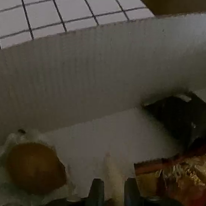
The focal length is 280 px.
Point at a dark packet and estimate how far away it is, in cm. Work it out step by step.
Location: (191, 117)
Endpoints: (169, 135), (205, 102)
Span in pixels = √((205 − 169)² + (135 − 102)²) = 49 px
True span ≈ 4.3 cm
Depth = focal length × true span / span in pixels = 280 × 4.3 / 49 = 24.6 cm
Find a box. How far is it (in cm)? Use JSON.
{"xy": [79, 65], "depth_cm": 18.7}
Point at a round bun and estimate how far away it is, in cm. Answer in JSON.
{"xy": [35, 172], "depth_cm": 20.0}
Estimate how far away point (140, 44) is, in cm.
19.1
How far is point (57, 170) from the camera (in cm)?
20.5
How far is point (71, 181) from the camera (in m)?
0.224
